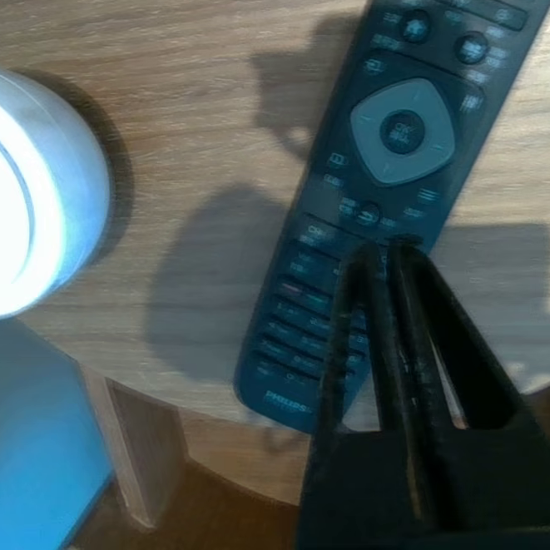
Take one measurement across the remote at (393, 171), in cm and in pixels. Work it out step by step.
Real size ~ 5.0 cm
Edges: (317, 135), (454, 200)
Size in pixels = sqrt((454 - 317)**2 + (200 - 135)**2) = 152 px
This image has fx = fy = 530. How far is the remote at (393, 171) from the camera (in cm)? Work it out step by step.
Depth = focal length * real size / size in pixels = 530 * 5.0 / 152 = 17.4 cm
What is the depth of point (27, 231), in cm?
16.8
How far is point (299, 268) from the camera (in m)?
0.192
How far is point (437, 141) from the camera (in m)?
0.166
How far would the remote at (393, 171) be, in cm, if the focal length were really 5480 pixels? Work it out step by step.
Depth = focal length * real size / size in pixels = 5480 * 5.0 / 152 = 180.3 cm
